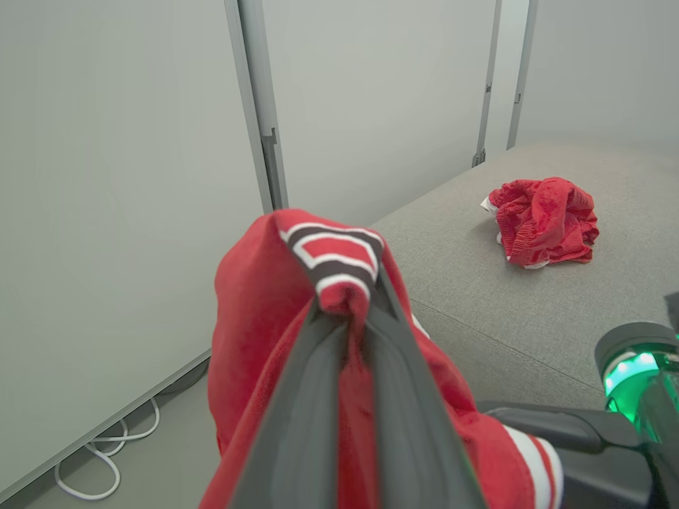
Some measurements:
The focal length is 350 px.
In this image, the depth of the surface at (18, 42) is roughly 42.1 cm.
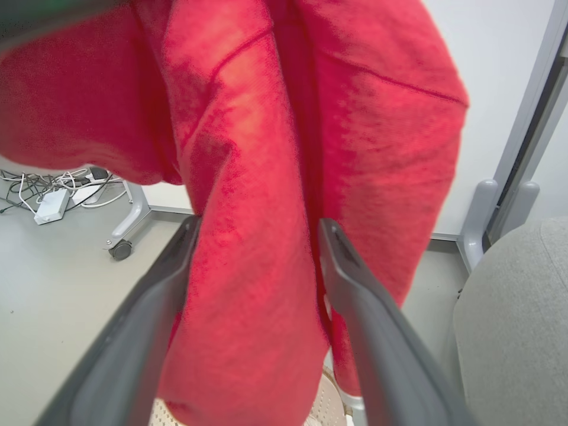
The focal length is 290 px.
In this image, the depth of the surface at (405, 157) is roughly 9.4 cm.
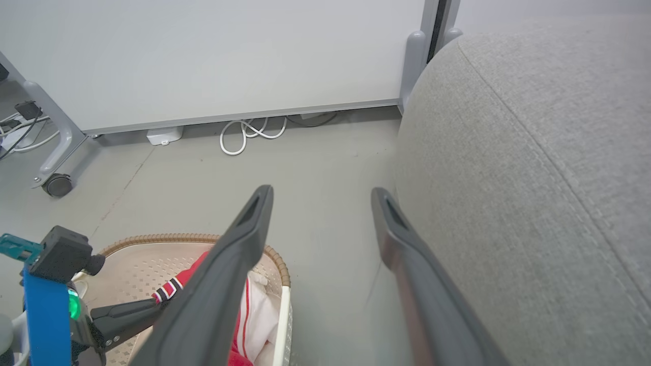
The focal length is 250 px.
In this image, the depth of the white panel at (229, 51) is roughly 55.6 cm.
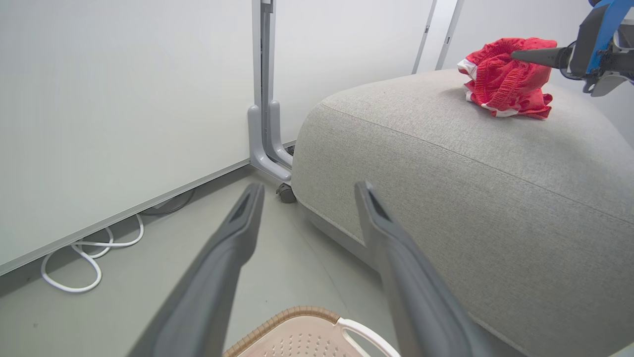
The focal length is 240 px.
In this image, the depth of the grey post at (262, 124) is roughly 75.4 cm.
